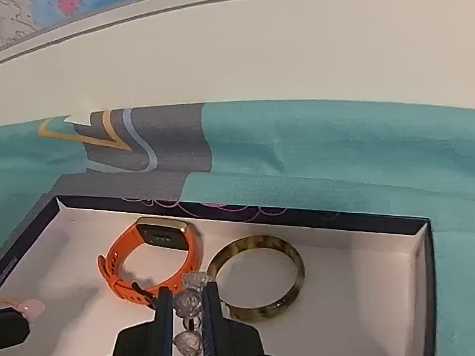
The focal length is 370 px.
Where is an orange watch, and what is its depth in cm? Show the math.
Pixel: (170, 234)
Endpoints: (117, 295), (189, 223)
Apparent size = sqrt((189 - 117)^2 + (295 - 223)^2) = 102 px
Actual size: about 6.8 cm
Depth = focal length * actual size / apparent size = 370 * 6.8 / 102 = 24.7 cm
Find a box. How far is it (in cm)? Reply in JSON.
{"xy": [360, 323], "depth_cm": 18.0}
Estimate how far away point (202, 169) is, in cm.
35.9
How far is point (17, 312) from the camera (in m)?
0.18
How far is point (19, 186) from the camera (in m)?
0.44
